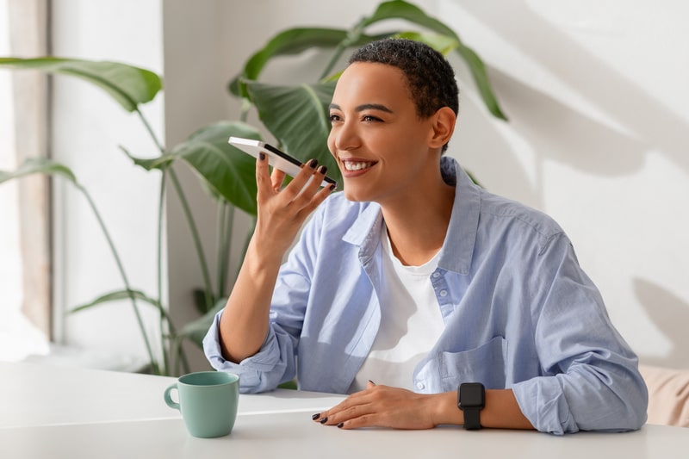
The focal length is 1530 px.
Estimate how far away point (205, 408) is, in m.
2.107
